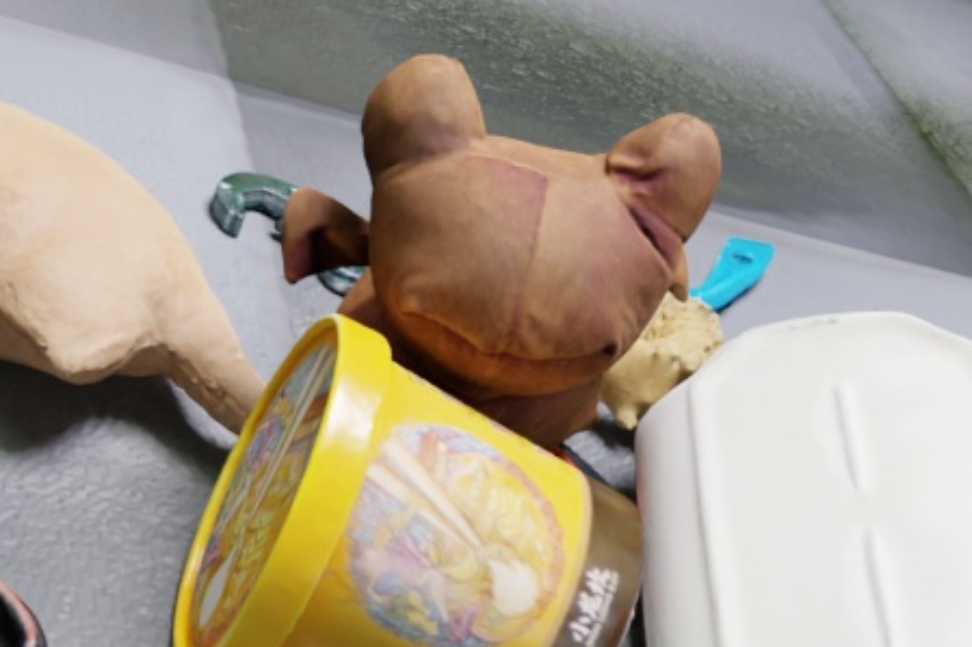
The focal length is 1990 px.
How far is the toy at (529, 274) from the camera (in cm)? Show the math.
Endpoints: (383, 76), (684, 294)
Physical size ≈ 12.9 cm
Size in the image = √((684 - 383)² + (294 - 76)²) = 372 px
Distance = focal length · physical size / size in the image = 1990 · 12.9 / 372 = 69.0 cm
